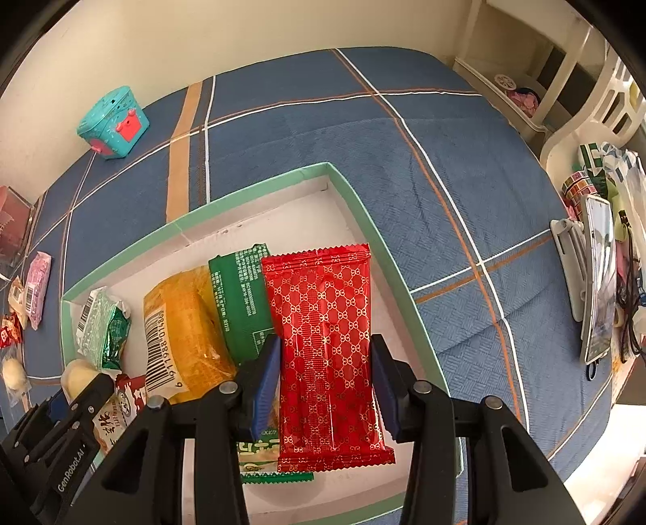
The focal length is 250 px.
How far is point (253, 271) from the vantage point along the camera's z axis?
14.2cm

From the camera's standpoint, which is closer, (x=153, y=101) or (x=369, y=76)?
(x=369, y=76)

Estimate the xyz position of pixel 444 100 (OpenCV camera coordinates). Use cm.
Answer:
(15.7, -22.6, 22.8)

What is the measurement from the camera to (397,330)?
0.499ft

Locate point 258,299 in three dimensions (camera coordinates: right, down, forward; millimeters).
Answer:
(-36, 12, 137)

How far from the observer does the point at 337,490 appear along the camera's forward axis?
0.407ft

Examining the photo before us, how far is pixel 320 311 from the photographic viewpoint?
0.382 ft

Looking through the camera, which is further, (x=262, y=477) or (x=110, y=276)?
(x=110, y=276)

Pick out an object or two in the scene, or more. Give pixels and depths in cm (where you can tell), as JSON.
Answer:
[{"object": "stand", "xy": [597, 282]}, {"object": "red patterned packet", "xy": [323, 323], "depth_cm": 11.5}, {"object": "green packet", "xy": [238, 294], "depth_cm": 13.8}]

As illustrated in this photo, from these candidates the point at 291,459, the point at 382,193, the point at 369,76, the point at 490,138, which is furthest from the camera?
the point at 369,76

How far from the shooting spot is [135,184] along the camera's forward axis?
0.667ft

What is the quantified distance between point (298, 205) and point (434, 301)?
123 millimetres

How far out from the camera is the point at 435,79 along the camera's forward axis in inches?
9.69

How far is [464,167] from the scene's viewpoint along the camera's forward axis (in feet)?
0.637

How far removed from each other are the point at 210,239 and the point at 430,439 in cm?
18.8

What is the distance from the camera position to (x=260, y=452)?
115 millimetres

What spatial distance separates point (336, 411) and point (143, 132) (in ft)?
1.302

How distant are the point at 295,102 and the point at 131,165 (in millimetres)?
213
